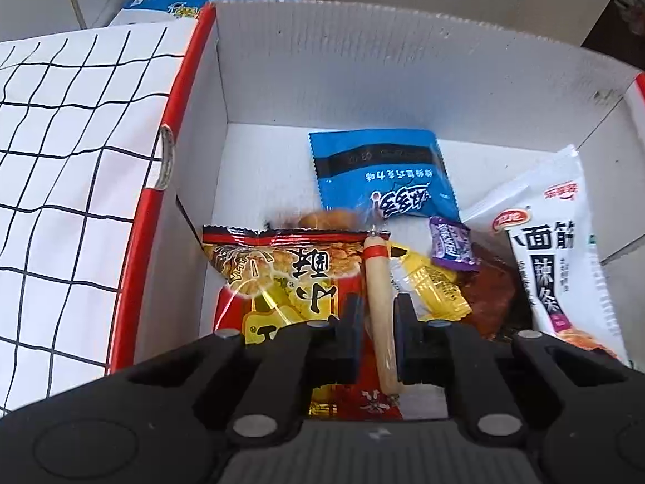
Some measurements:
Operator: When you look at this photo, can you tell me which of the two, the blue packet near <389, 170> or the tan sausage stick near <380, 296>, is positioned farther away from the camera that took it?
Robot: blue packet
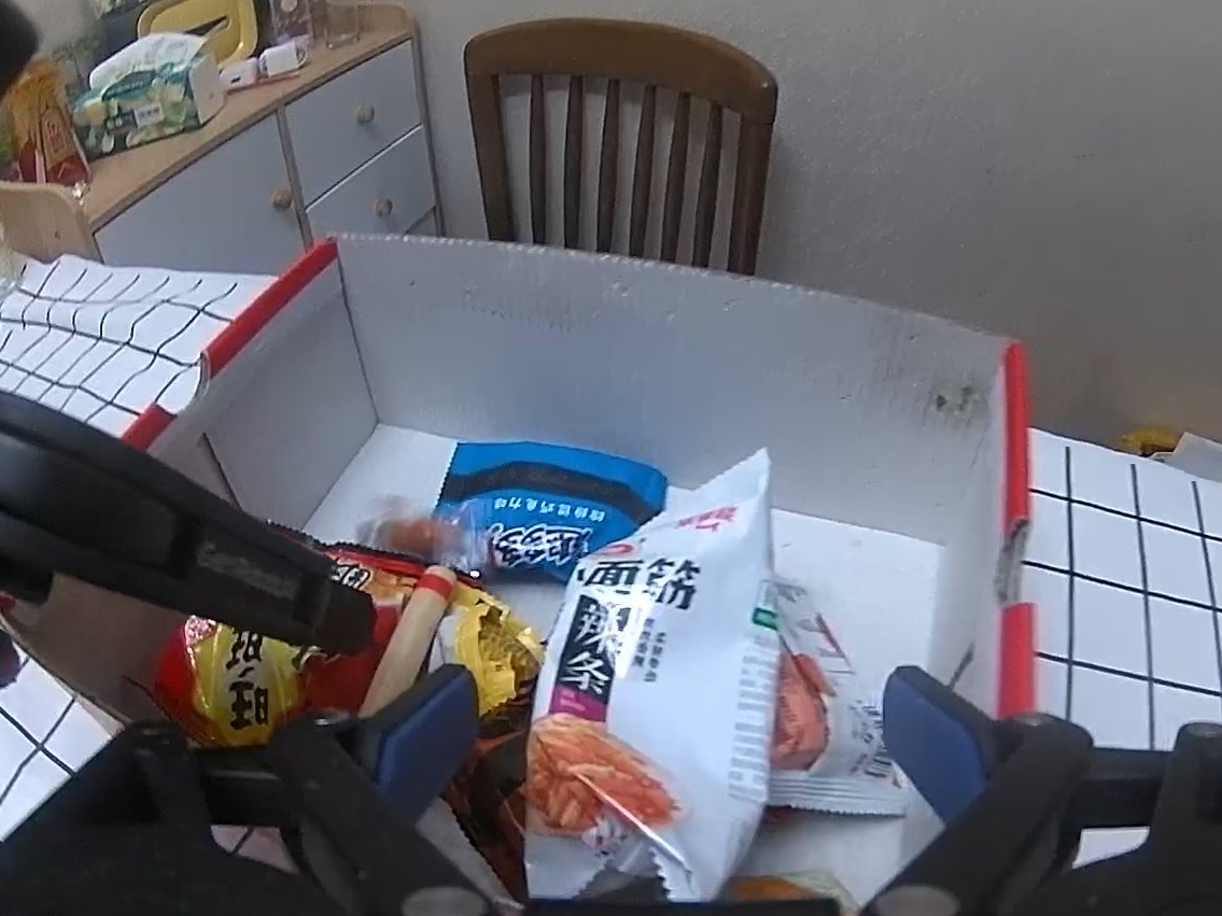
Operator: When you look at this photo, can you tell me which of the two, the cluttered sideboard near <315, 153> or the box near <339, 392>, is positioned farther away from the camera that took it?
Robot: cluttered sideboard
